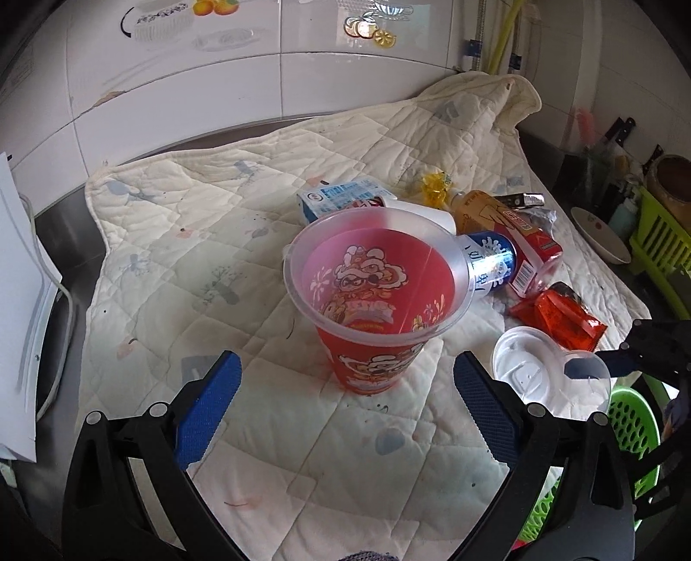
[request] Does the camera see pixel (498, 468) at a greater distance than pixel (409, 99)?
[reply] Nope
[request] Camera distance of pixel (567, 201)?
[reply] It's 52.2 centimeters away.
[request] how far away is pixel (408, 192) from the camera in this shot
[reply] I'd estimate 40.2 centimeters.
